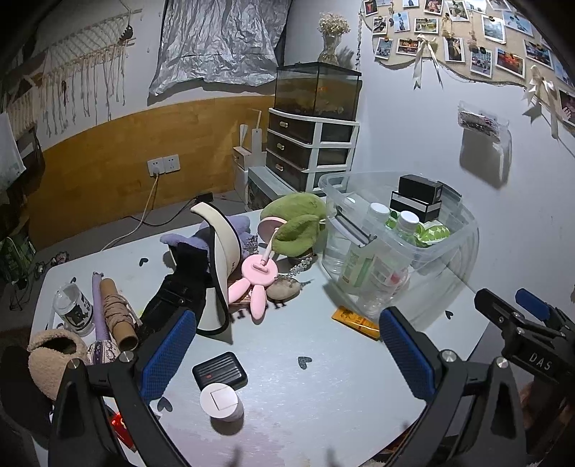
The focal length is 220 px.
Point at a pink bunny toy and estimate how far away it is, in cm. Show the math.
Pixel: (258, 269)
Edge pixels: (244, 260), (277, 272)
Size in the image = sqrt((277 - 244)**2 + (272 - 260)**2) = 35 px
Physical size ~ 7.1 cm
Depth = focal length * physical size / size in the image = 220 * 7.1 / 35 = 44.6 cm
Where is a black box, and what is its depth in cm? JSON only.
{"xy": [426, 211], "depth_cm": 44.2}
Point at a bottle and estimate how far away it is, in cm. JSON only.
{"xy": [360, 258], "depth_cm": 39.2}
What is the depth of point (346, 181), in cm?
44.3
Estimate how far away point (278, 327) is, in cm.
38.5
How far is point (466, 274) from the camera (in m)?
0.472
